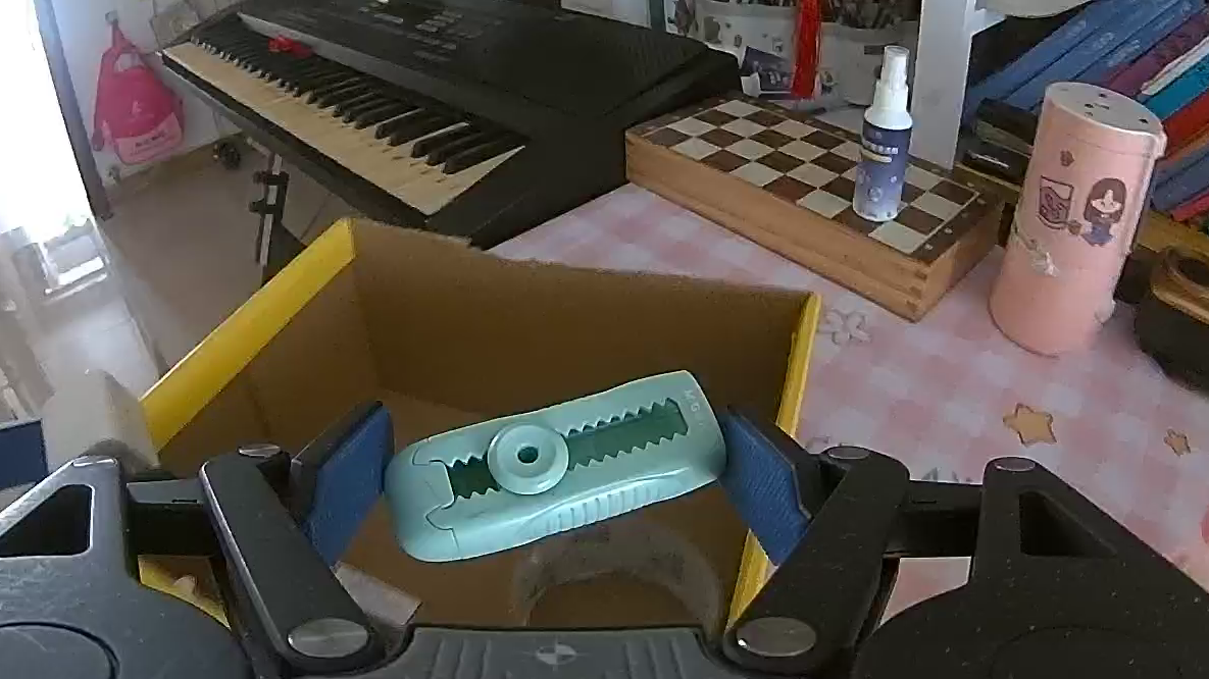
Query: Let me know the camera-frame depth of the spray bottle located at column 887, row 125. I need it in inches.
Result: About 17.3 in.
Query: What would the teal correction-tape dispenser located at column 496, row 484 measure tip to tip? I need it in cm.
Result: About 6.0 cm.
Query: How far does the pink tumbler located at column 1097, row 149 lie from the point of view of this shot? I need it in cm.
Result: About 34.3 cm.
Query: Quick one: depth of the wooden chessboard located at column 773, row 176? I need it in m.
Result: About 0.537 m.
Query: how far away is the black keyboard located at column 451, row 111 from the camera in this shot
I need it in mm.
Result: About 745 mm.
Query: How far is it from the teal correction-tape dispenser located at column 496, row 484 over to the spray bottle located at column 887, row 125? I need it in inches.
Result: About 15.7 in.
